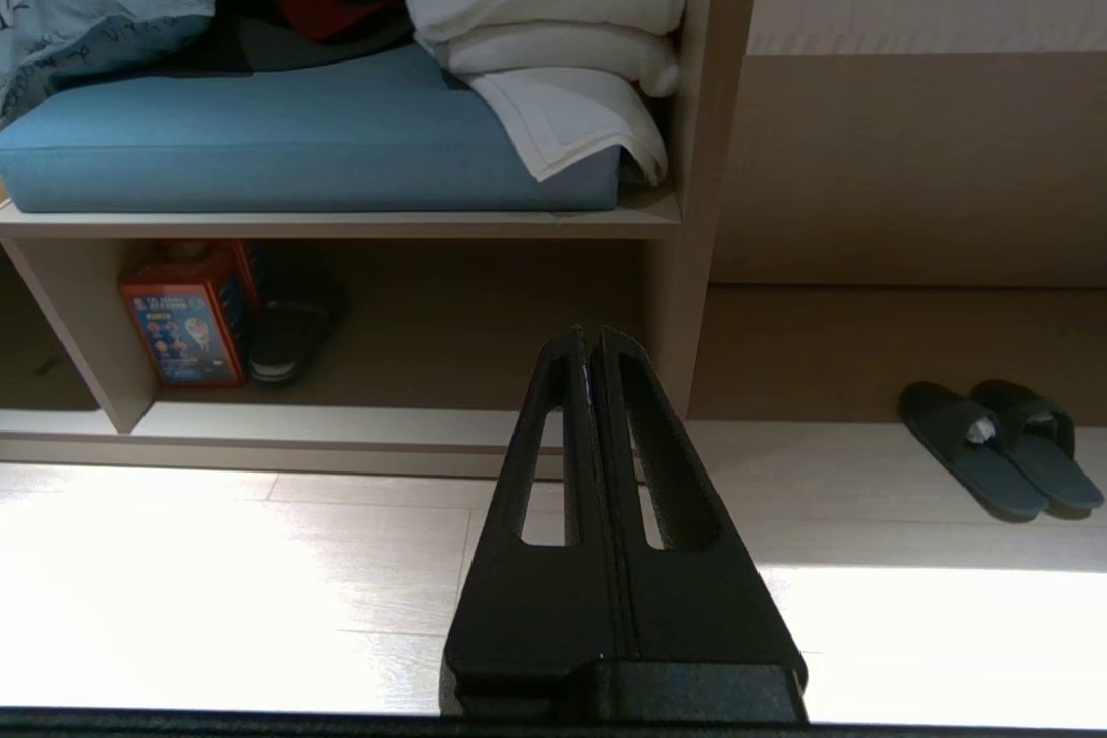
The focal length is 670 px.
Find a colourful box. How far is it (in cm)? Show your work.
Pixel: (185, 298)
Edge pixels: (177, 263), (199, 386)
Apparent span = √((199 − 177)² + (386 − 263)²) = 125 px
Actual span ≈ 19.9 cm
Distance from the camera = focal length × actual span ÷ apparent span = 670 × 19.9 ÷ 125 = 106.7 cm
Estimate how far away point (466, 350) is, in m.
1.135
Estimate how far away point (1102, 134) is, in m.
1.129
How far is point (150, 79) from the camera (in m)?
0.838
